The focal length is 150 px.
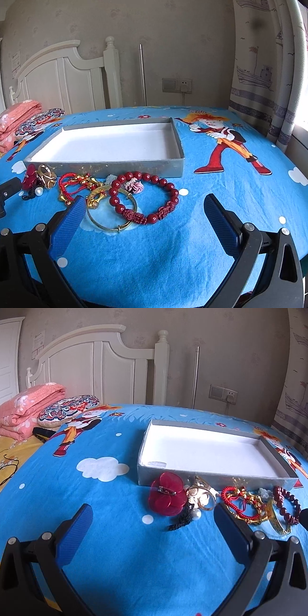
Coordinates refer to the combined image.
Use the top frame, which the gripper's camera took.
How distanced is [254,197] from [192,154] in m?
0.134

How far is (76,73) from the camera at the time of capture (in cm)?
80.8

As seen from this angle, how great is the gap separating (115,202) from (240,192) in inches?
6.43

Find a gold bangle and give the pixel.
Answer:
(111, 211)

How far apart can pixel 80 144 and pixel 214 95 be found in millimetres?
780

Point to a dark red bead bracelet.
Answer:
(144, 197)

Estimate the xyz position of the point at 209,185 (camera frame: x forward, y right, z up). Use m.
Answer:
(0.190, 0.077, -0.042)

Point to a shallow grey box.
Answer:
[179,144]

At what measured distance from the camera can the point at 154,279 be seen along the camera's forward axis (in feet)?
0.298

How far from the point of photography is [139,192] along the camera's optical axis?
184mm

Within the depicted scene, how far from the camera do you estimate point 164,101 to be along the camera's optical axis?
2.822 ft

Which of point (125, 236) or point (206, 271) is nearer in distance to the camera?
point (206, 271)

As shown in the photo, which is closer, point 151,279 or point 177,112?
point 151,279

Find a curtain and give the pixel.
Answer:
[263,71]

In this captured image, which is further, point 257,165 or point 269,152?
point 269,152

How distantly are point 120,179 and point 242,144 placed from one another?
26.7cm

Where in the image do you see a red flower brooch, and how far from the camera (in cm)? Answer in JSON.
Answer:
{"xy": [29, 180], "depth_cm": 17.0}

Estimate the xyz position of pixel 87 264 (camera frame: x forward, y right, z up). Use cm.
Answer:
(9.8, -6.1, -10.6)

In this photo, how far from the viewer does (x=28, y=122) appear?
63.2 cm

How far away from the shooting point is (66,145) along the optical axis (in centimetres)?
30.2

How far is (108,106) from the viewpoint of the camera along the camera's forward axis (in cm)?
91.3

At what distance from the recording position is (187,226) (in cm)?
13.9
